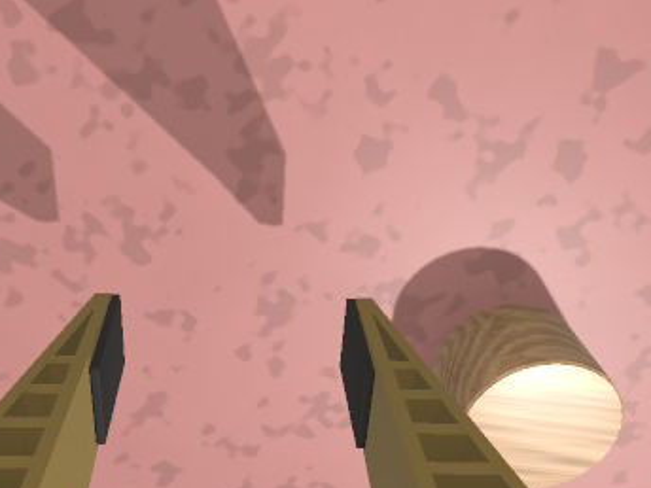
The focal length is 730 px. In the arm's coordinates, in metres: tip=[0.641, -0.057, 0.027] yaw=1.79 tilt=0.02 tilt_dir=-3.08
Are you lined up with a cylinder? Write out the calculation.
Cylinder: pixel (532, 392)
Where the gripper would land: (233, 263)
Gap right in the picture ≈ 0.072 m
Gap up in the picture ≈ -0.019 m
Picture right, in the arm's axes = (cos(yaw), sin(yaw)) = (cos(1.79), sin(1.79)) = (-0.217, 0.976)
Picture up, in the arm's axes = (-sin(yaw), cos(yaw)) = (-0.976, -0.217)
Move = gap right × picture right + gap up × picture up = 0.072 × (-0.217, 0.976) + (-0.019) × (-0.976, -0.217) = (0.003, 0.074) m
New position = tip + move = (0.641, -0.057) + (0.003, 0.074) = (0.644, 0.017) m
Length of the move = √(0.003² + 0.074²) = 0.074 m
Lined up (within 0.02 m)? 0.074 ≥ 0.02, so no
